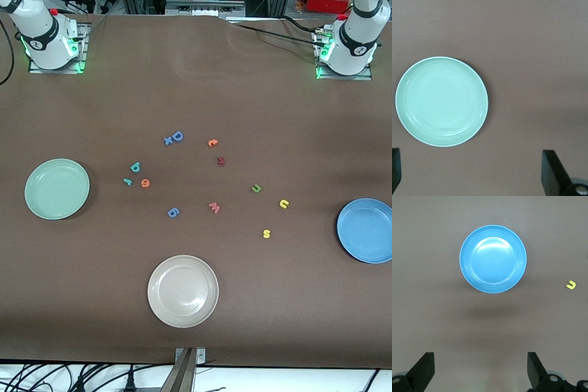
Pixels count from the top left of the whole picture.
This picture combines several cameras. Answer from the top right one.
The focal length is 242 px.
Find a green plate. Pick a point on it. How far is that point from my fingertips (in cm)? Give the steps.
Where the fingertips would meet: pixel (473, 155), depth ~ 16.4 cm
Green plate: pixel (442, 102), depth ~ 53.2 cm
Forward = object depth - fingertip depth = 53.2 - 16.4 = 36.8 cm
Right of the fingertips ~ -9.4 cm
Down from the fingertips ~ 1.7 cm
Distance = sqrt(forward**2 + right**2 + down**2) = sqrt(36.8**2 + (-9.4)**2 + 1.7**2) = 38.0 cm
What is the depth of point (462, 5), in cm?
50.8
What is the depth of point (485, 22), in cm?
51.1
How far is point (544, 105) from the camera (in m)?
0.532
